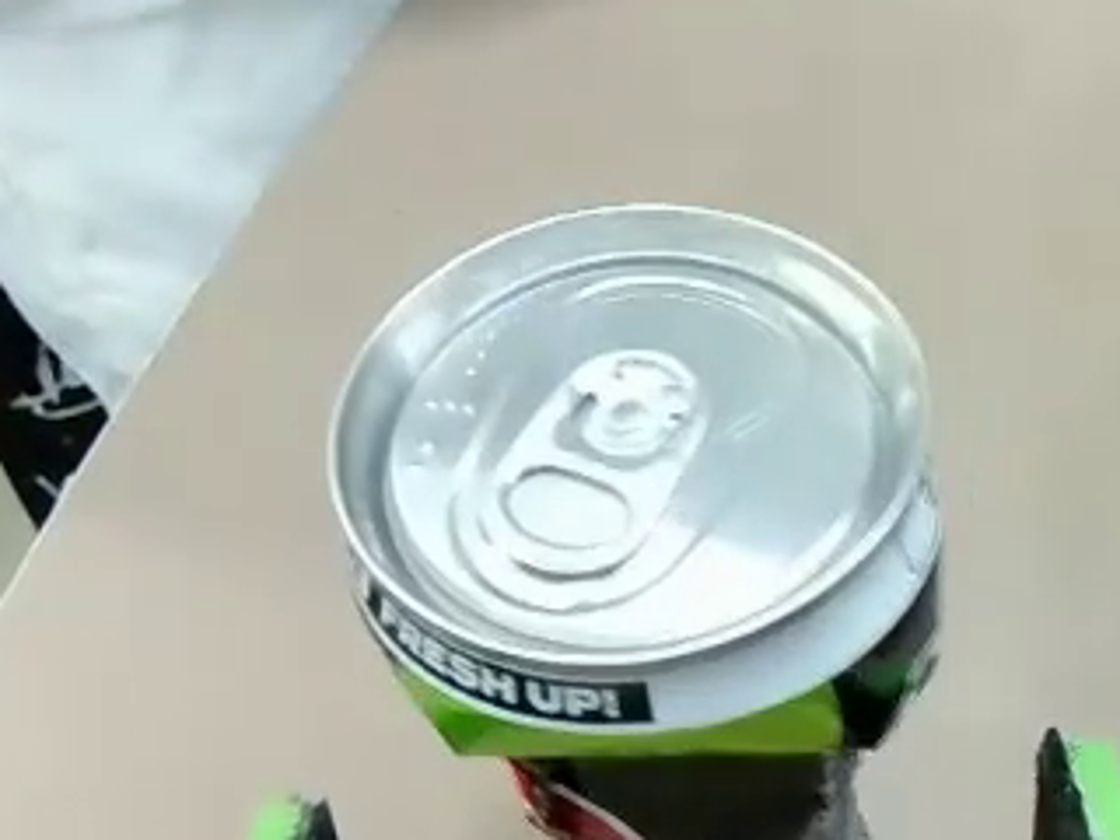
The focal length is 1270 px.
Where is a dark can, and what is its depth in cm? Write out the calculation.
Position in the image: (628, 446)
Edge pixels: (397, 668), (937, 617)
Apparent span = √((937 - 397)² + (668 - 617)²) = 542 px
Physical span ≈ 4.8 cm
Depth = focal length × physical span / apparent span = 1270 × 4.8 / 542 = 11.2 cm
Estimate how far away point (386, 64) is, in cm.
38.5
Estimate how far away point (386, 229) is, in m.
0.332
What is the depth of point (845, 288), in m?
0.117
